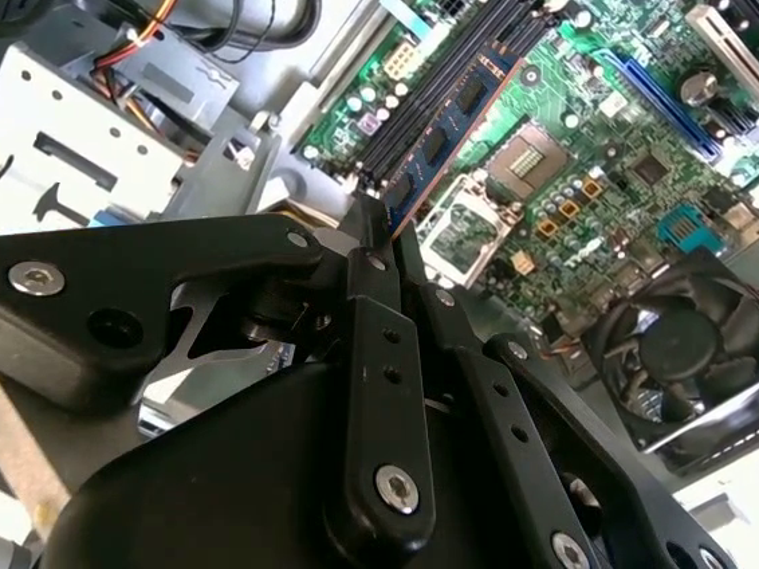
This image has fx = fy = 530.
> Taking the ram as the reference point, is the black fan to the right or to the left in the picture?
right
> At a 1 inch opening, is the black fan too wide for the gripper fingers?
yes
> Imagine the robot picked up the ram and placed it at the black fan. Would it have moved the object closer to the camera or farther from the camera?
farther
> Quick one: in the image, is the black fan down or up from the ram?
down
